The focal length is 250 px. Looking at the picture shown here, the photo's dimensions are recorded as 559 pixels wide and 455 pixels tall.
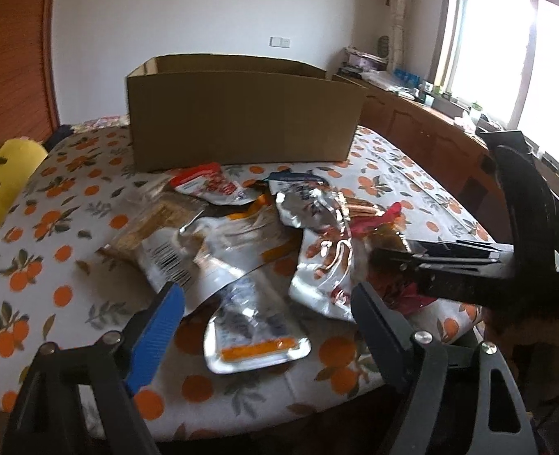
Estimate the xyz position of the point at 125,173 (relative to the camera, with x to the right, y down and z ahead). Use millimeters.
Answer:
(-193, -66, 270)

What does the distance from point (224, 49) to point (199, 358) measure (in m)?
2.113

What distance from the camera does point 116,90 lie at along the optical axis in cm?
148.4

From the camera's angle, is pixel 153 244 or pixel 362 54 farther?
pixel 362 54

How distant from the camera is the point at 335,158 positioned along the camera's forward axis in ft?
1.198

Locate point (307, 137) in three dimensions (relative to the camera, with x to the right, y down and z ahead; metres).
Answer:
(0.038, -0.121, 0.322)

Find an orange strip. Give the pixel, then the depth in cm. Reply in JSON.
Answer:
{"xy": [258, 349], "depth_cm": 14.2}

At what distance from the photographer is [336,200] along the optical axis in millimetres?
236

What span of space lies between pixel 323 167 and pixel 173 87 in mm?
230

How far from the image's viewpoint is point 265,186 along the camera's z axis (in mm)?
261

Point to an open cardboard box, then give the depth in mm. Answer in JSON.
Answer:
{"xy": [243, 110], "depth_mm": 266}

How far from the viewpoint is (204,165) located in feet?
0.904

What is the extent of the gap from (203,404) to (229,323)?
0.055 m

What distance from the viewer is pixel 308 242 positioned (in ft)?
0.662

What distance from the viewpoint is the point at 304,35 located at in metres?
1.683

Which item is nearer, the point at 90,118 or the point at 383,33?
the point at 90,118

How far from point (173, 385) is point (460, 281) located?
182 mm

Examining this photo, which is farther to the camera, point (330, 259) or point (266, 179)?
point (266, 179)

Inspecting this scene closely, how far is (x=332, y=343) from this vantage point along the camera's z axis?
16.2cm
